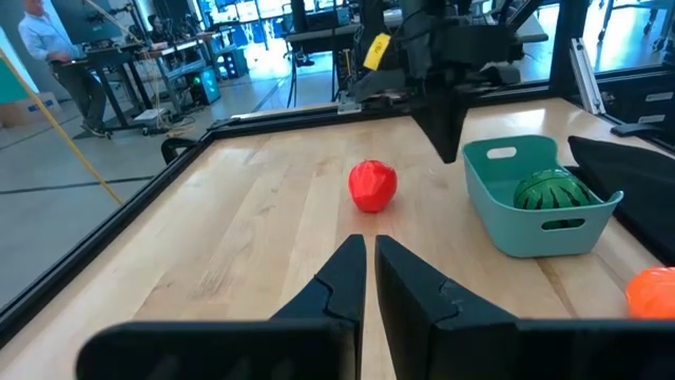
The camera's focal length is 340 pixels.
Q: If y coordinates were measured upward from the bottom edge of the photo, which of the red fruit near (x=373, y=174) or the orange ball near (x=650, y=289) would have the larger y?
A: The red fruit
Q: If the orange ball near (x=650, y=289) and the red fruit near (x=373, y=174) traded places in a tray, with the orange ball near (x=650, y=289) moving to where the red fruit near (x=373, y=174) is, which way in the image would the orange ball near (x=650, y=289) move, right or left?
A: Left
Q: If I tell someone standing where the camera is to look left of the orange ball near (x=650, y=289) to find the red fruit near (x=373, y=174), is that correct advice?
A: Yes
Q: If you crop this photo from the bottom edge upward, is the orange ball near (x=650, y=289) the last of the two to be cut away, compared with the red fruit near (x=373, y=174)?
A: No
